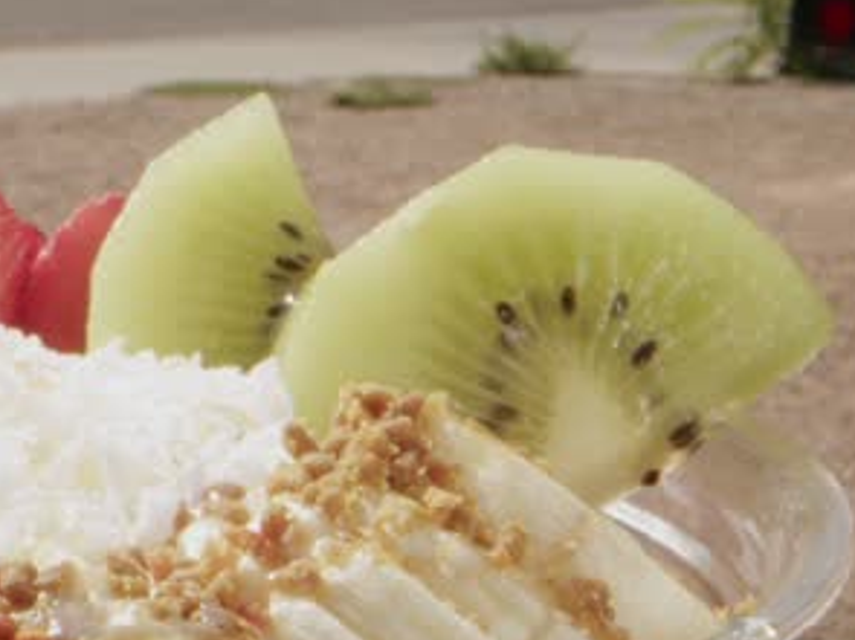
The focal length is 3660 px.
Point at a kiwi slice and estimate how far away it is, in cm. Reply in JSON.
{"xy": [563, 311], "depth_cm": 26.2}
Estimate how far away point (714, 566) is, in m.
0.265
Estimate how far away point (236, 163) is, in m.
0.291
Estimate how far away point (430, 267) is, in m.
0.261
